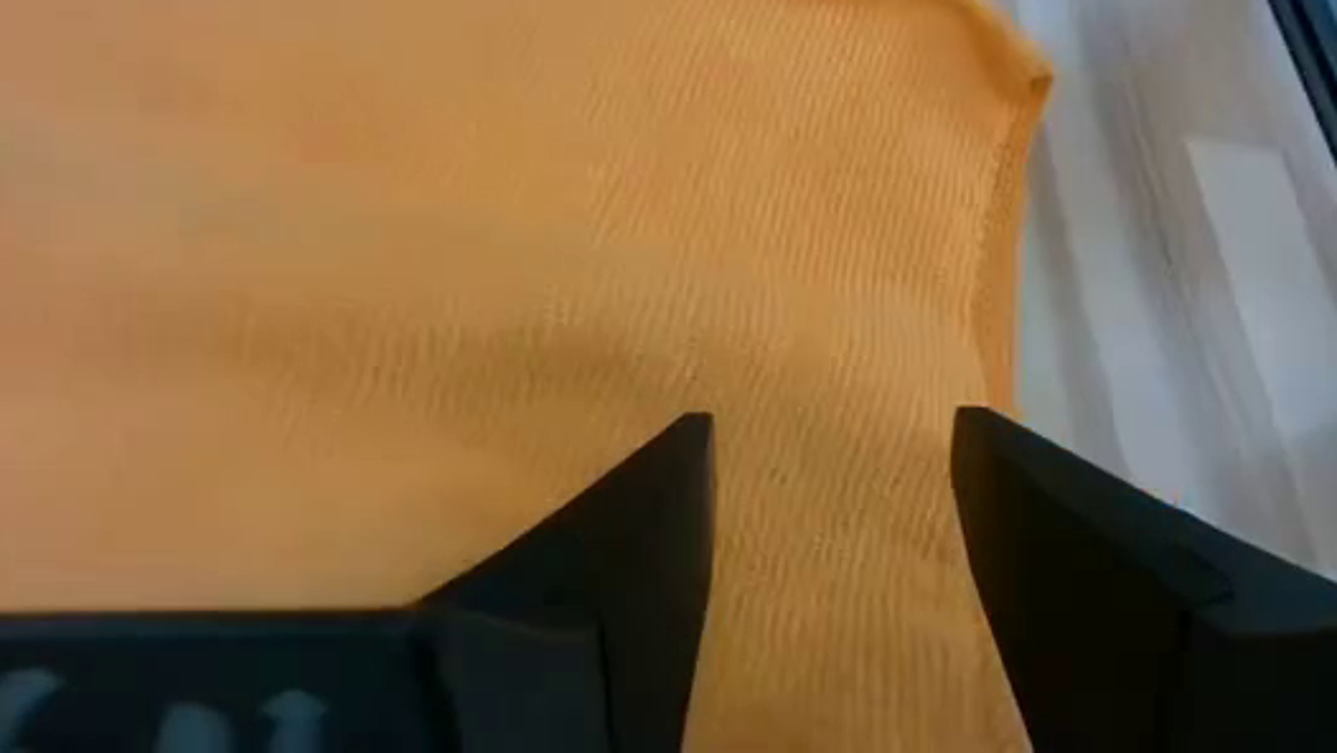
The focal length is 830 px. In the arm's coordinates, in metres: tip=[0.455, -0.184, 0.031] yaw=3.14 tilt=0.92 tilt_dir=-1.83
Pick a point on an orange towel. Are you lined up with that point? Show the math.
Orange towel: at (451, 176)
Spot straight below the gripper: (762, 505)
Error right in the picture: about -0.058 m
Error up in the picture: about 0.053 m
Picture right, in the arm's axes = (cos(yaw), sin(yaw)) = (cos(3.14), sin(3.14)) = (-1.000, 0.002)
Picture up, in the arm's axes = (-sin(yaw), cos(yaw)) = (-0.002, -1.000)
Move = error right * picture right + error up * picture up = -0.058 * (-1.000, 0.002) + 0.053 * (-0.002, -1.000) = (0.058, -0.053) m
Goal = tip + move = (0.455, -0.184) + (0.058, -0.053) = (0.513, -0.237) m
Length of the move = sqrt(0.058^2 + (-0.053)^2) = 0.079 m
Lined up (within 0.02 m)? 0.079 >= 0.02, so no
